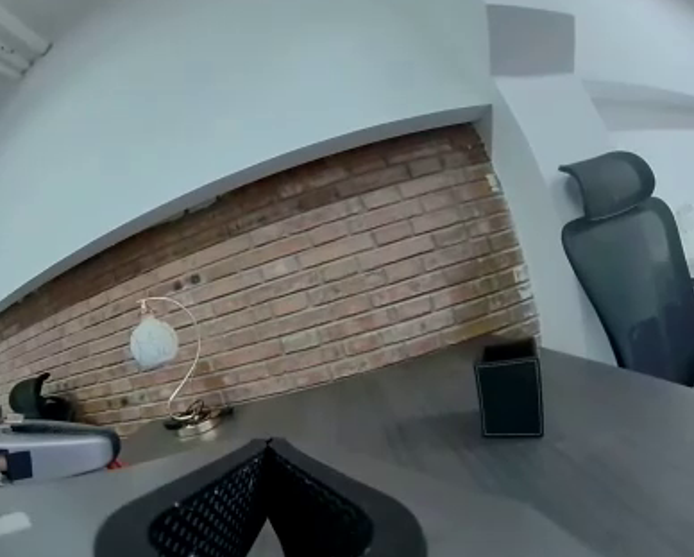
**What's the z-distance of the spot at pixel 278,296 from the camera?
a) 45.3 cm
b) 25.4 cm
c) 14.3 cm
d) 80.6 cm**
d

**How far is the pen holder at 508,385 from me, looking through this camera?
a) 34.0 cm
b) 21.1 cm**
a

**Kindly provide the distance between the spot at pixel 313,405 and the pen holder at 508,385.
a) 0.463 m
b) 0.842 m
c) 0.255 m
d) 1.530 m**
a

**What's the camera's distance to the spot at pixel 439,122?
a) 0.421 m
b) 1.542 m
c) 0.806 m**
c

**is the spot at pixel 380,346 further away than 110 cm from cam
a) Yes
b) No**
b

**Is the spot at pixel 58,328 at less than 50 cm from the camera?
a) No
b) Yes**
a

